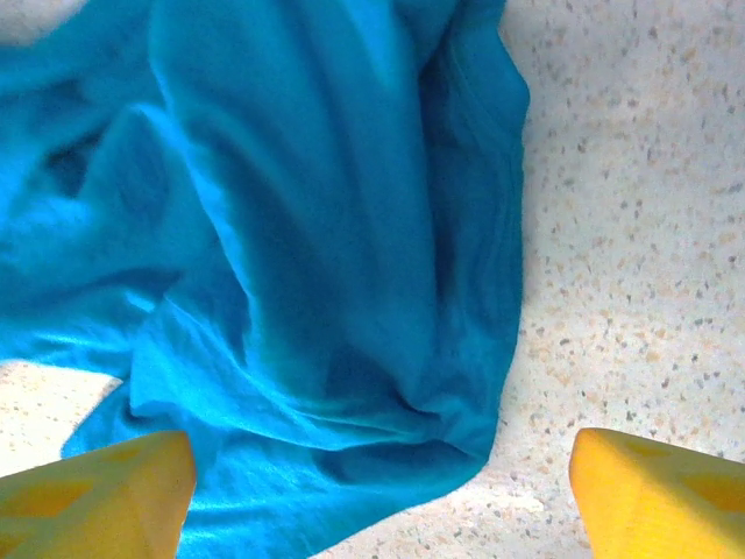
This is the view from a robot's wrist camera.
Prompt: on the wrist cam picture how far up or down is the t-shirt at pixel <291, 256> from where the fingers aim
Use cm.
Response: up 1.5

Prompt: Test item: indicate whether the t-shirt at pixel <291, 256> is located left or right of the gripper.
Response: left

Prompt: How much more must the gripper move forward for its fingers to be level with the t-shirt at pixel <291, 256> in cm? Leave out the unit.
Response: 6.8

